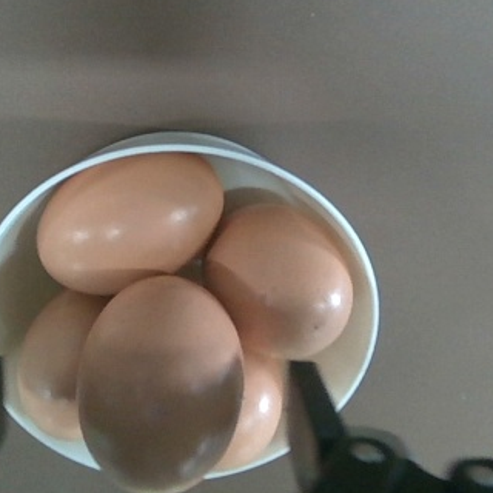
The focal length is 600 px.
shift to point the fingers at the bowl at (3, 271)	Left by 4.4cm, up by 2.7cm
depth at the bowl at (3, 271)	17.6cm
